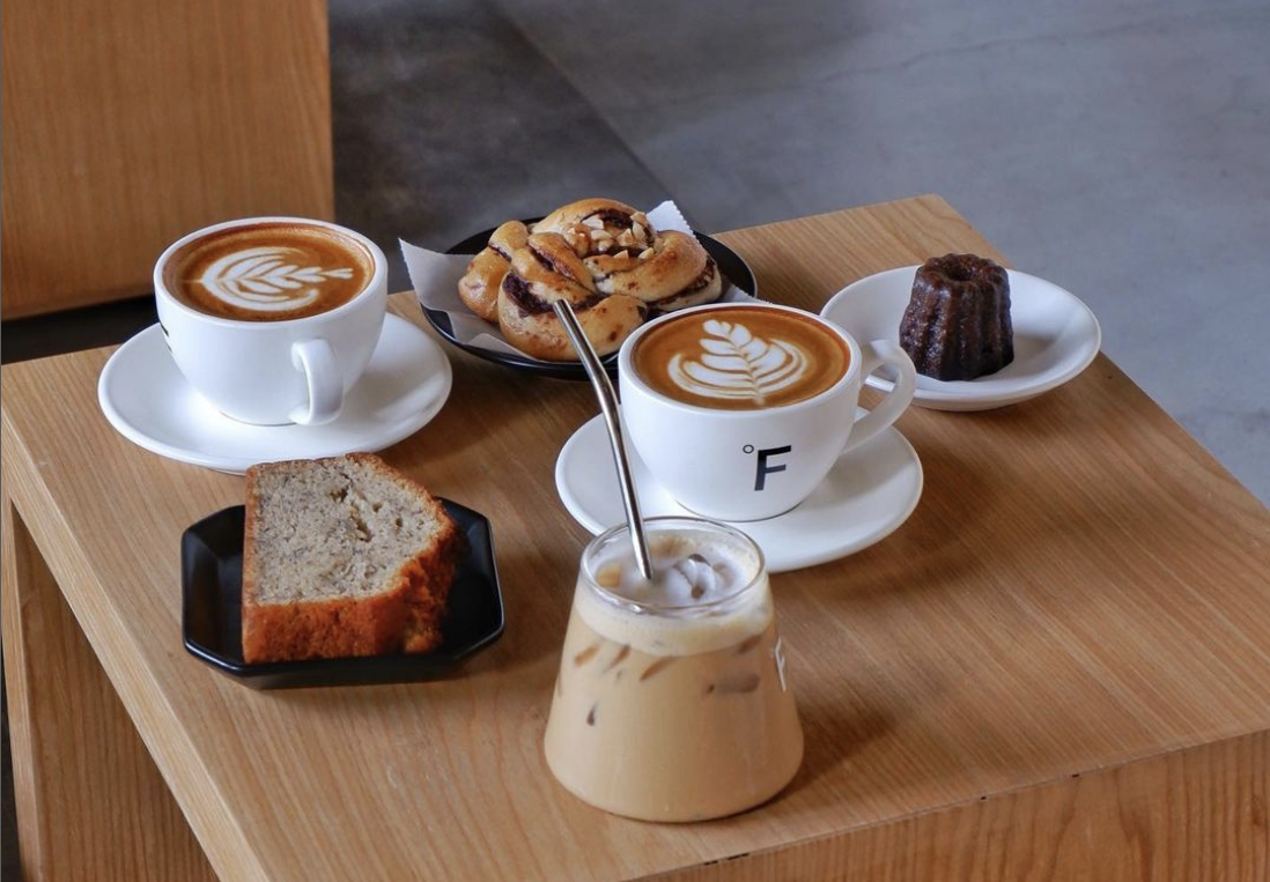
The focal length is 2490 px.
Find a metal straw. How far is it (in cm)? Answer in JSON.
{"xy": [612, 431], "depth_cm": 94.1}
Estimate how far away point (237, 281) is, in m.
1.121
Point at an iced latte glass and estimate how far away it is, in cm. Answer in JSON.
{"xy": [673, 677], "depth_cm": 89.0}
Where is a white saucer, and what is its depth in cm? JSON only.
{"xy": [785, 535], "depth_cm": 104.9}
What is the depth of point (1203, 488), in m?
1.104
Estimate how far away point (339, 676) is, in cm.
98.0
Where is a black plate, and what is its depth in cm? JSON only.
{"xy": [574, 368], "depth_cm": 115.4}
